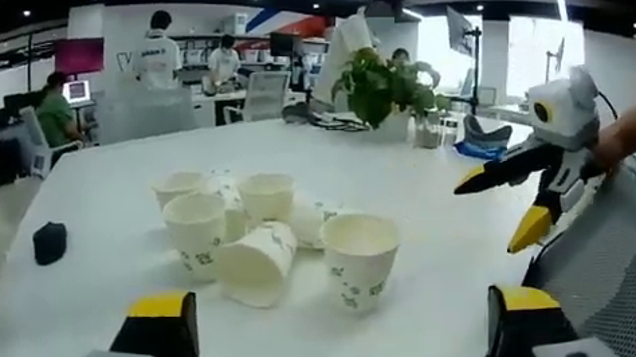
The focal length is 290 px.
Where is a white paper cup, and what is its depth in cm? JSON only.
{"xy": [360, 242], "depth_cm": 27.0}
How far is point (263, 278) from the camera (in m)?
0.251
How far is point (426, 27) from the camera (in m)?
5.593
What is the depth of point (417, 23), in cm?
576.4
